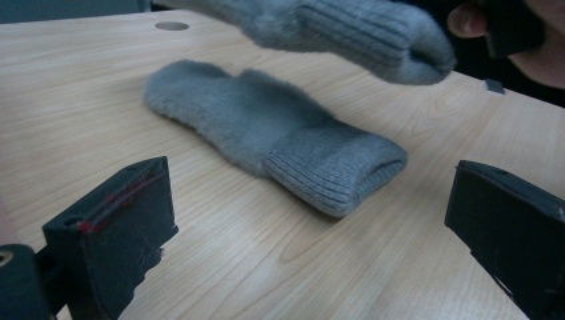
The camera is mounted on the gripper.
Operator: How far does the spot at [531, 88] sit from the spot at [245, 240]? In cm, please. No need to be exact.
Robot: 46 cm
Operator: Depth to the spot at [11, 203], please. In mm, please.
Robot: 160 mm
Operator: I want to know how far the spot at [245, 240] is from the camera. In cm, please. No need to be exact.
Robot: 16 cm
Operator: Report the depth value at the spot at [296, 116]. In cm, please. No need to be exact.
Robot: 22 cm
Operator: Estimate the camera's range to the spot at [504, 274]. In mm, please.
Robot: 73 mm
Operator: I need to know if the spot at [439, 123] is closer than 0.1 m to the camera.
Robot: no
